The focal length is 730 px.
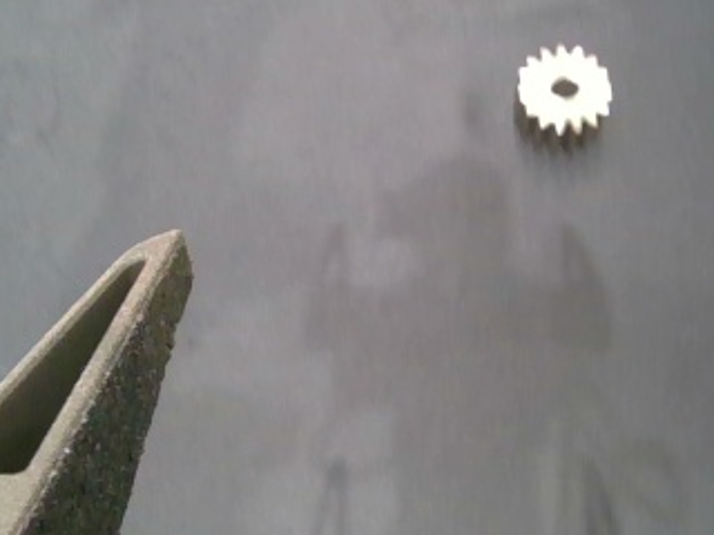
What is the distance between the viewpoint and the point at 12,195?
362mm

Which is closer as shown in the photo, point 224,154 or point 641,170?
point 641,170

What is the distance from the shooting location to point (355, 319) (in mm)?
325

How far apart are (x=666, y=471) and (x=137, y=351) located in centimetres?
25.6

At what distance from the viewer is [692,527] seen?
0.924 feet

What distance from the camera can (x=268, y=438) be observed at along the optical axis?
1.020 feet

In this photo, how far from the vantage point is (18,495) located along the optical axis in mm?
75

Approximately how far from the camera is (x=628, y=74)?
35.2 cm

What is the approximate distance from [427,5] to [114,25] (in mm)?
164

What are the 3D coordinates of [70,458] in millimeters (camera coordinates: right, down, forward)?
(-31, 21, 81)

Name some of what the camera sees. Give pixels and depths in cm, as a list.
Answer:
- smaller gear [567, 96]: 33.2 cm

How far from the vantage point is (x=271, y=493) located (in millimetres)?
303

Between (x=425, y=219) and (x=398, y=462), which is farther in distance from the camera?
(x=425, y=219)

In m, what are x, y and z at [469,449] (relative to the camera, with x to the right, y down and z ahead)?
(0.048, 0.077, 0.301)

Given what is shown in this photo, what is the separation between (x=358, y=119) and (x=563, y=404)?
0.547ft

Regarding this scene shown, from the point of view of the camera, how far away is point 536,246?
0.327m

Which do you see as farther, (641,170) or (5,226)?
(5,226)
